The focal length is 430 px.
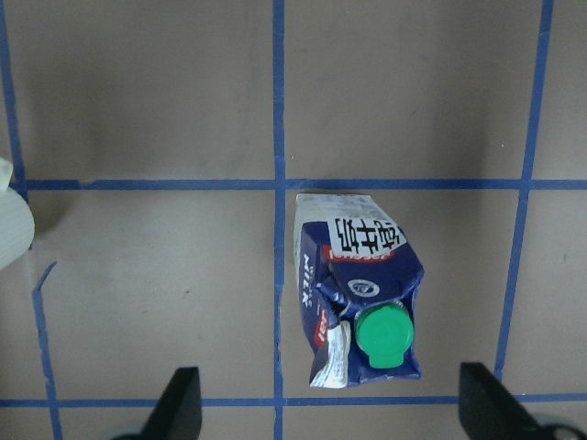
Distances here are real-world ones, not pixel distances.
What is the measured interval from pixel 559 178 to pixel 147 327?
420 millimetres

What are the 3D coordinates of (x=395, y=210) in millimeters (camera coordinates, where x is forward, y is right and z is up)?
(397, 93, 9)

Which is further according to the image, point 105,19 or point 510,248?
point 510,248

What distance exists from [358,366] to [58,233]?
12.37 inches

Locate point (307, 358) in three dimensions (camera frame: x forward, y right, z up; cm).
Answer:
(44.2, 1.3, -14.4)

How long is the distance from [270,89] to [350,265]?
0.612ft

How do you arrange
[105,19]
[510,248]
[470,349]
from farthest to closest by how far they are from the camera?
[470,349] → [510,248] → [105,19]

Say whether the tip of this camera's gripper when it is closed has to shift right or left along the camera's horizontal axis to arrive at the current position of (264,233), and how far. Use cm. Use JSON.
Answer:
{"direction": "left", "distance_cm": 4.1}

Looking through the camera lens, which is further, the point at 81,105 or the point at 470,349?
the point at 470,349

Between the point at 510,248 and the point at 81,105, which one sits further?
the point at 510,248

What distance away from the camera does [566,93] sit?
371mm

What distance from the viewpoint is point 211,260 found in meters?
0.410

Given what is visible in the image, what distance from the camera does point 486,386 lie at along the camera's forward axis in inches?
4.98

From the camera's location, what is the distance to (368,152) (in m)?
0.383

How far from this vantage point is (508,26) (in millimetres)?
355

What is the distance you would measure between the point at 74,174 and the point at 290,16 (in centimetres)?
23.6

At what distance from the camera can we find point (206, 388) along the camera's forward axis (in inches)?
17.73

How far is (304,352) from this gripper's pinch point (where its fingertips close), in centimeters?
29.0

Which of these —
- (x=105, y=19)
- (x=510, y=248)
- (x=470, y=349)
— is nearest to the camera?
(x=105, y=19)

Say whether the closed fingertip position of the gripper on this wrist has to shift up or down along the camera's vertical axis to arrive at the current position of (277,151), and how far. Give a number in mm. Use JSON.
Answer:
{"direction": "up", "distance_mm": 119}

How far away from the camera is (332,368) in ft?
0.752

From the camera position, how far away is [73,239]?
40.3 centimetres

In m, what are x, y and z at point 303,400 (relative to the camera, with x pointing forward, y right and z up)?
(0.455, 0.008, -0.192)

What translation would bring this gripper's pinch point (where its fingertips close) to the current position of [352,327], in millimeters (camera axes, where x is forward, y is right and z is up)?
(75, 20, -2)

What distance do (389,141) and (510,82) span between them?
114mm

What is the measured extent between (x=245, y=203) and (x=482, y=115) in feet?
0.740

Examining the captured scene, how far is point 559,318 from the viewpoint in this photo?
431mm
